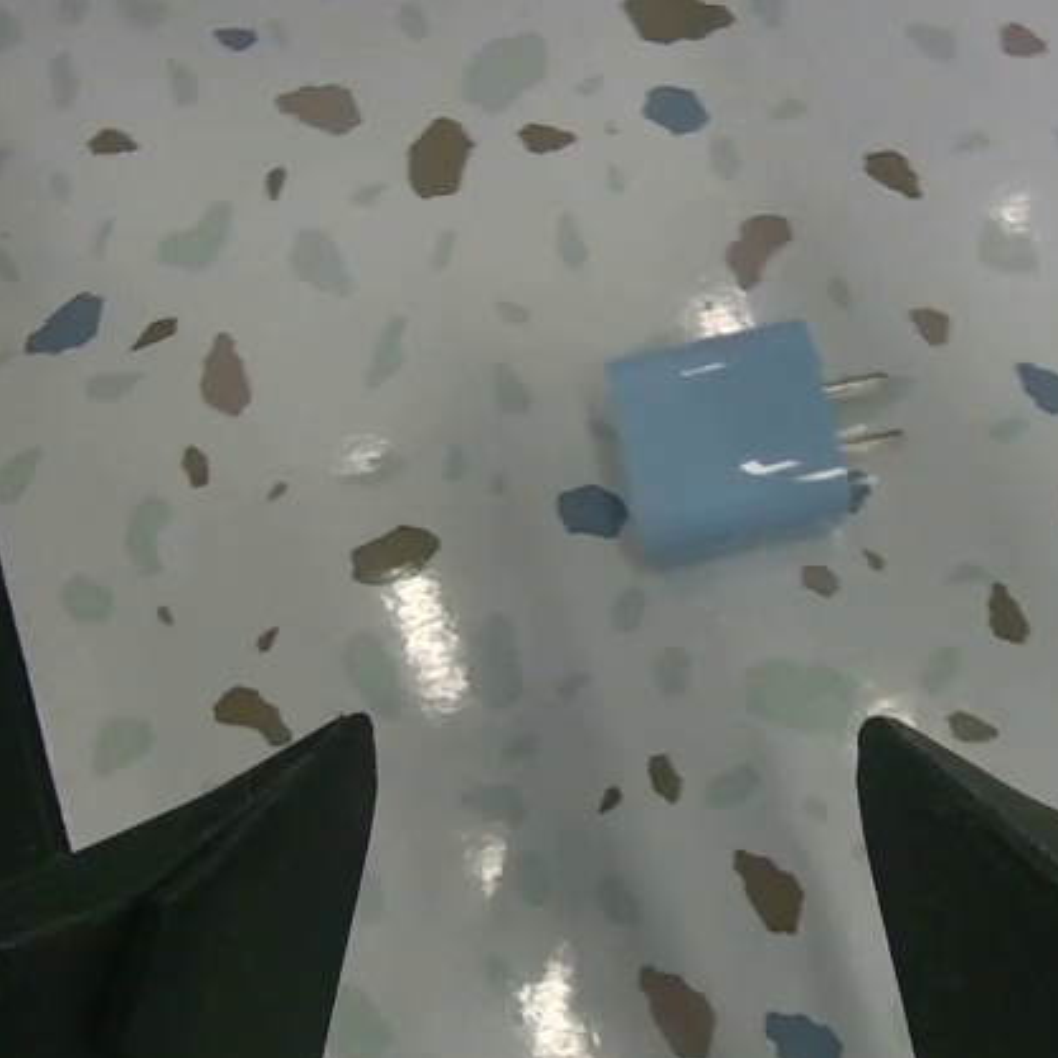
**Question:** To centre the blue plug in the frame, would a left or right pan of the camera help?
**Answer:** right

**Question:** If the two vertical halves of the frame changed places, would the blue plug be found to the left of the centre line?
**Answer:** yes

